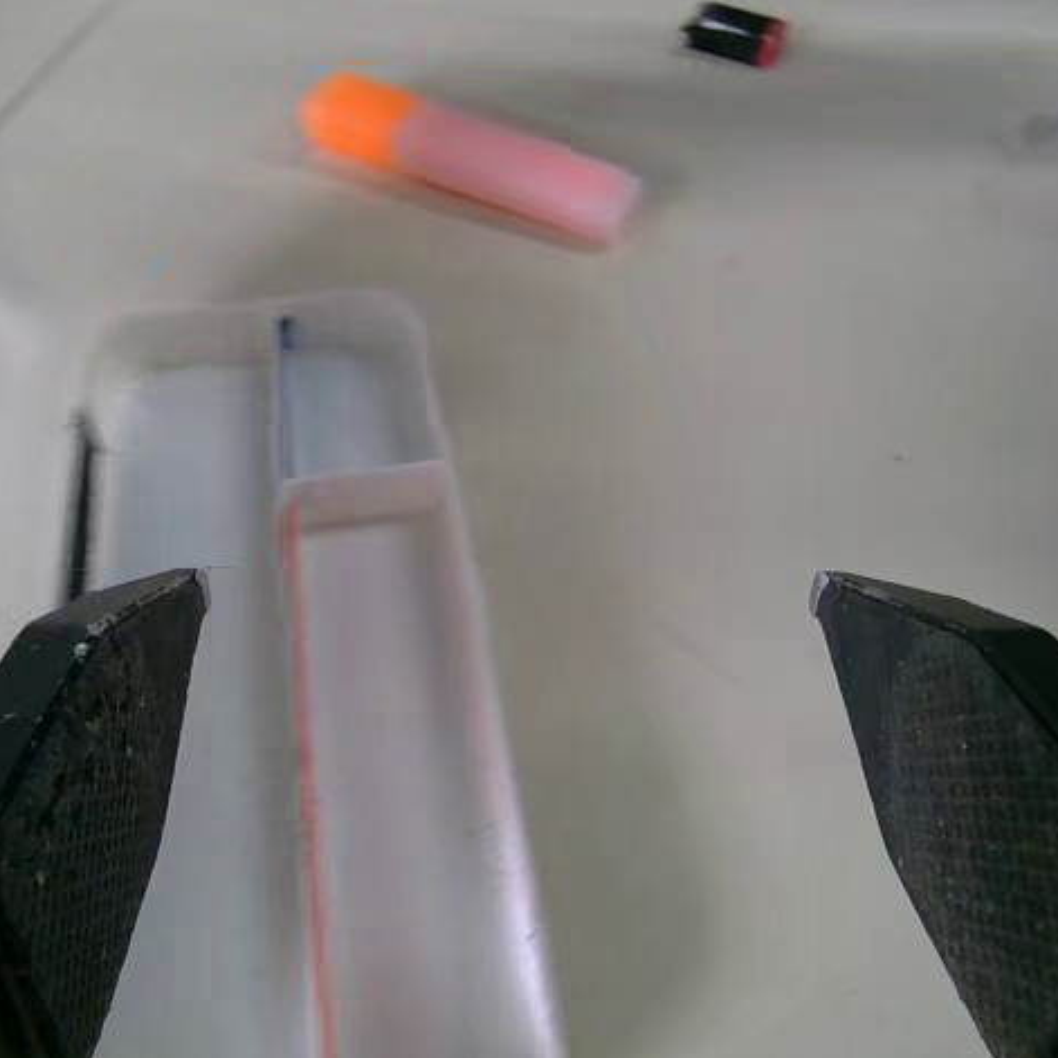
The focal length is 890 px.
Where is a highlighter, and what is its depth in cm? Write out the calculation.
Location: (360, 117)
Edges: (304, 101), (630, 210)
Apparent size = sqrt((630 - 304)^2 + (210 - 101)^2) = 344 px
Actual size ≈ 11.1 cm
Distance from the camera = focal length * actual size / apparent size = 890 * 11.1 / 344 = 28.7 cm
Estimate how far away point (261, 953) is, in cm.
15.0
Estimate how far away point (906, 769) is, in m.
0.083
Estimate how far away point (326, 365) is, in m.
0.233
